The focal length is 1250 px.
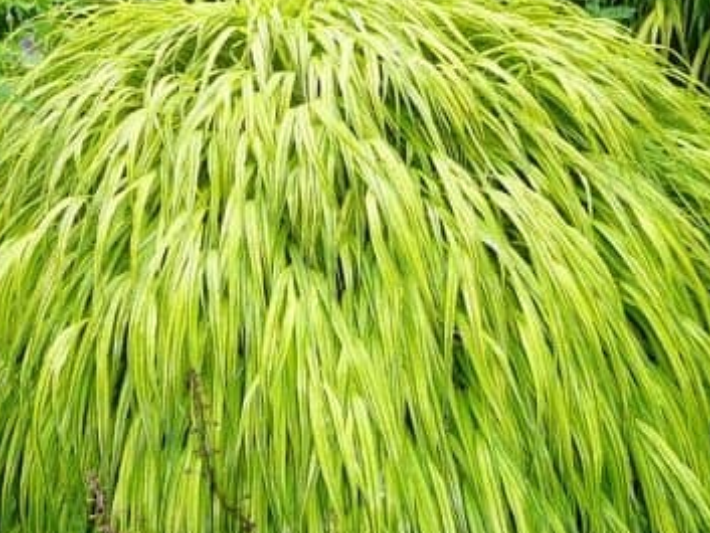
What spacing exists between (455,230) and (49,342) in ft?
2.25

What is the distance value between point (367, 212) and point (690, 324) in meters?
0.58

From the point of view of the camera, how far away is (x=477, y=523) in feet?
6.06

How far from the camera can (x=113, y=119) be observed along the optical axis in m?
2.25

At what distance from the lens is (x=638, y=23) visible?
321 centimetres

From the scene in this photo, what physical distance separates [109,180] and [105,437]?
446mm

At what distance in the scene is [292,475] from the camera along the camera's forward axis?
186 cm

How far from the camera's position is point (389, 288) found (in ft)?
6.38

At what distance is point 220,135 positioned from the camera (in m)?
2.11

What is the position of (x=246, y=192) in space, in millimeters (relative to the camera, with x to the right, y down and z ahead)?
(-181, -124, 2089)

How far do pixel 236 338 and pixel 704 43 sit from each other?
5.53 ft

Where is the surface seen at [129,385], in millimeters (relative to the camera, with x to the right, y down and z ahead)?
(-351, 185, 1961)

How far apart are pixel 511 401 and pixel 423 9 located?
2.76ft

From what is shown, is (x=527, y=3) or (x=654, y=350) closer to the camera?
(x=654, y=350)

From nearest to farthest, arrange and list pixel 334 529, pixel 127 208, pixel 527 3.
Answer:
1. pixel 334 529
2. pixel 127 208
3. pixel 527 3

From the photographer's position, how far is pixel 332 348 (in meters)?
1.92

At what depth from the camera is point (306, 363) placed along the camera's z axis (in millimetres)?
1887

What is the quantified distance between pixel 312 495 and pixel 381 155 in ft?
1.89

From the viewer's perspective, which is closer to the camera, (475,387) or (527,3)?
(475,387)

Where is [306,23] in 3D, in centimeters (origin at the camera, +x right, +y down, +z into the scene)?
(-9, -46, 234)

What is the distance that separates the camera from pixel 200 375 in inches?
75.5

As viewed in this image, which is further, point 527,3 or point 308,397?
point 527,3

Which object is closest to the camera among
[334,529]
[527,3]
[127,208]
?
[334,529]
